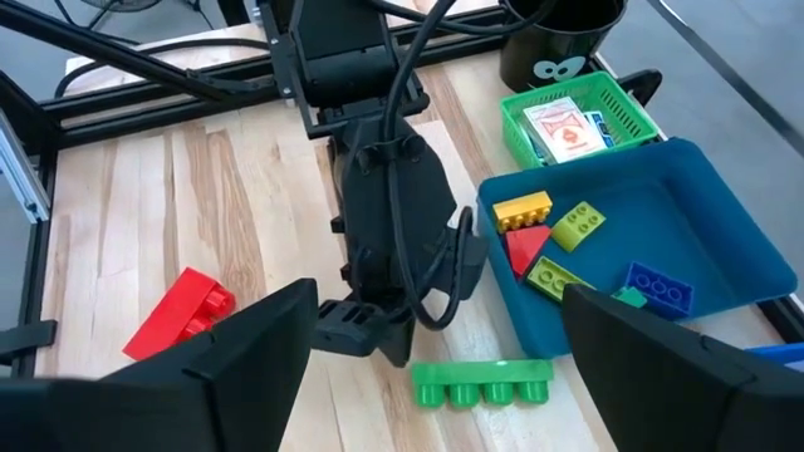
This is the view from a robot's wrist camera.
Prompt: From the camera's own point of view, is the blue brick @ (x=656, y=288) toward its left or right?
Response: right

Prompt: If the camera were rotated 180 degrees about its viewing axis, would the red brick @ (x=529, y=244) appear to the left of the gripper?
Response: yes

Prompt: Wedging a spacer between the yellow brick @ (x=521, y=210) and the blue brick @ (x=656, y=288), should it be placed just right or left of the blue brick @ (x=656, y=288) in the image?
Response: left

